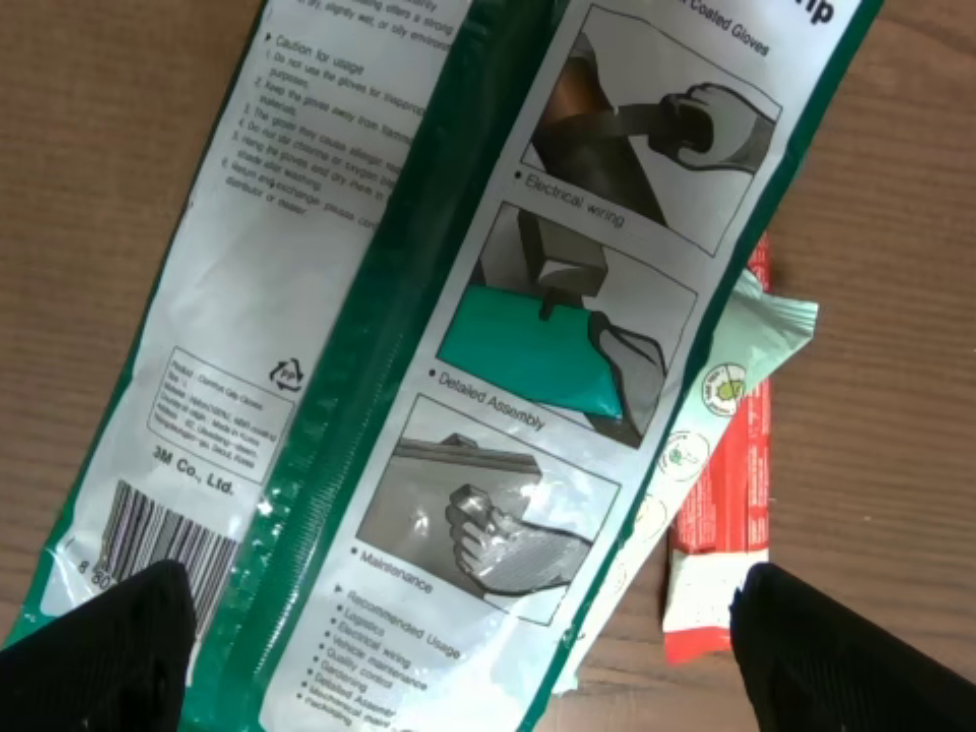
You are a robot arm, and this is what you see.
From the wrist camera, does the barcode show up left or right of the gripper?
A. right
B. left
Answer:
B
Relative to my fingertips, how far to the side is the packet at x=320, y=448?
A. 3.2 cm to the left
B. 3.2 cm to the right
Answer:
A
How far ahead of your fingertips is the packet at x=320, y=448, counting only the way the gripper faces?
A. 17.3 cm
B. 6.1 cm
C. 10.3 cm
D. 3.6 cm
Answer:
B
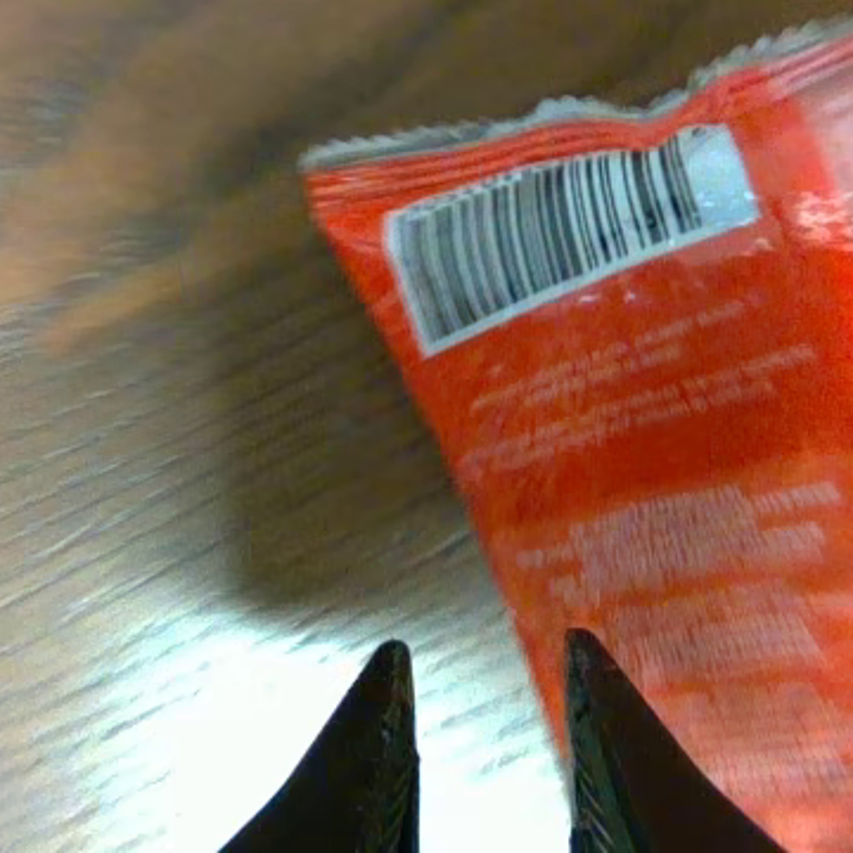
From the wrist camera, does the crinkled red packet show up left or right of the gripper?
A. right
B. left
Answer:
A
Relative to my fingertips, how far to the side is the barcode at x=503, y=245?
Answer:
0.5 cm to the right.
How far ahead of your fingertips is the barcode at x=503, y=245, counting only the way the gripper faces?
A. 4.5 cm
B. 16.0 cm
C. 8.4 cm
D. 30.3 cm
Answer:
A
